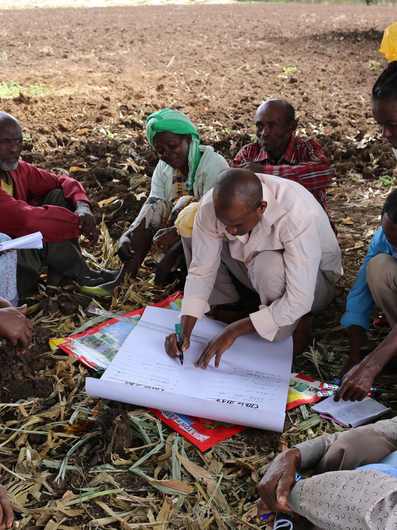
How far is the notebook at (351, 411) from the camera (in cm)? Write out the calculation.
Edges: (310, 409), (391, 410)
Real size ≈ 40.3 cm
Size in the image = sqrt((391 - 310)^2 + (410 - 409)^2) = 81 px
Focal length ≈ 580 px
Depth = focal length * real size / size in the image = 580 * 40.3 / 81 = 288.6 cm
